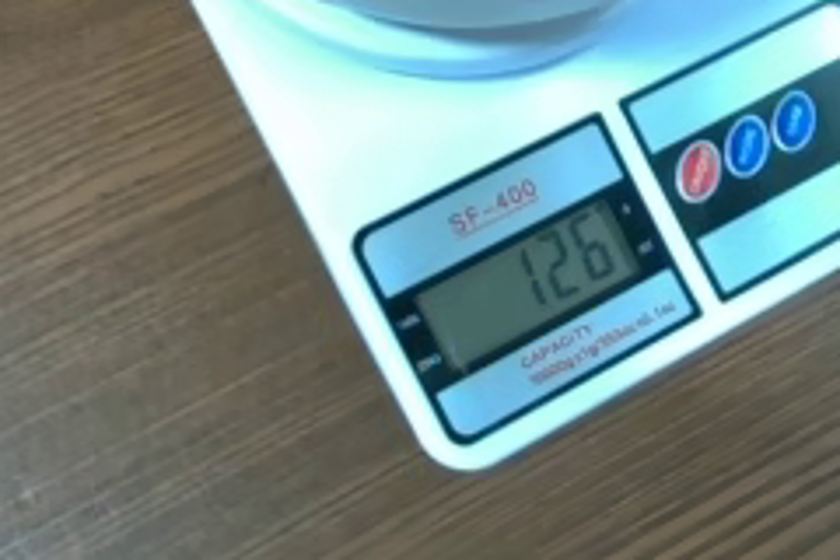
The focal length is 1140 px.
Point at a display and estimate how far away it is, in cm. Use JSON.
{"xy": [554, 267], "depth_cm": 27.2}
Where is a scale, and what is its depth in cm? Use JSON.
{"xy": [586, 183], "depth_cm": 27.5}
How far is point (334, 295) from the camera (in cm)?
28.1
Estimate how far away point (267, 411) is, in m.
0.27
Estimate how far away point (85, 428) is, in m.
0.27
